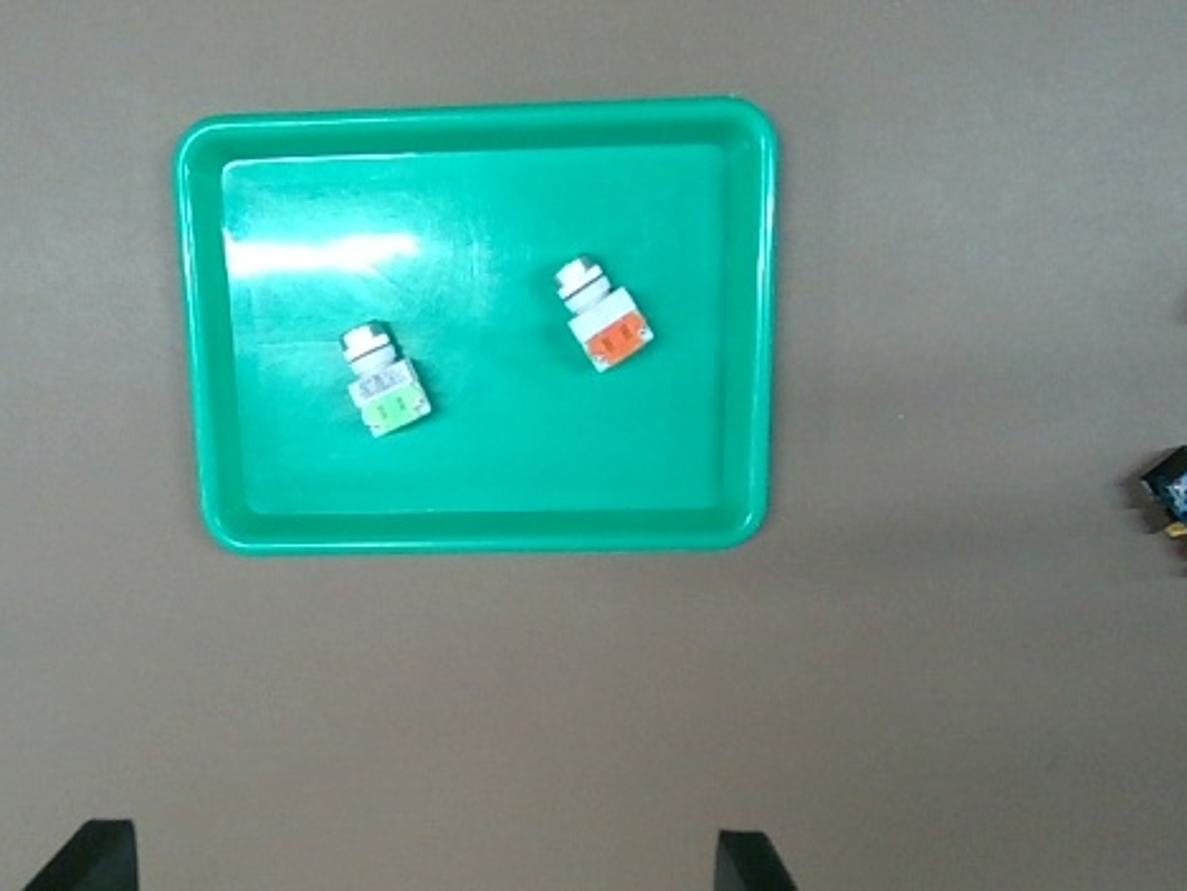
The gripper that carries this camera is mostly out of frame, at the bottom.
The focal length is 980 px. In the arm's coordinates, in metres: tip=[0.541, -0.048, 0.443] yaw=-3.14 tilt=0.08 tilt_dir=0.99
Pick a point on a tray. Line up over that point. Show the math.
Tray: pixel (482, 469)
Going straight down, the gripper lands at: (505, 503)
Gap right in the picture ≈ -0.014 m
Gap up in the picture ≈ 0.022 m
Picture right, in the arm's axes = (cos(yaw), sin(yaw)) = (cos(-3.14), sin(-3.14)) = (-1.000, -0.002)
Picture up, in the arm's axes = (-sin(yaw), cos(yaw)) = (0.002, -1.000)
Move = gap right * picture right + gap up * picture up = -0.014 * (-1.000, -0.002) + 0.022 * (0.002, -1.000) = (0.014, -0.022) m
Goal = tip + move = (0.541, -0.048) + (0.014, -0.022) = (0.555, -0.070) m
Distance to move = sqrt(0.014^2 + (-0.022)^2) = 0.026 m
Already lined up (within 0.02 m)? 0.026 >= 0.02, so no
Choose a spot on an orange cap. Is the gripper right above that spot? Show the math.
Orange cap: pixel (606, 320)
Going straight down, the gripper lands at: (505, 503)
Gap right in the picture ≈ 0.059 m
Gap up in the picture ≈ 0.109 m
Picture right, in the arm's axes = (cos(yaw), sin(yaw)) = (cos(-3.14), sin(-3.14)) = (-1.000, -0.002)
Picture up, in the arm's axes = (-sin(yaw), cos(yaw)) = (0.002, -1.000)
Move = gap right * picture right + gap up * picture up = 0.059 * (-1.000, -0.002) + 0.109 * (0.002, -1.000) = (-0.059, -0.109) m
Goal = tip + move = (0.541, -0.048) + (-0.059, -0.109) = (0.482, -0.157) m
Distance to move = sqrt((-0.059)^2 + (-0.109)^2) = 0.124 m
Lined up (within 0.02 m)? 0.124 >= 0.02, so no
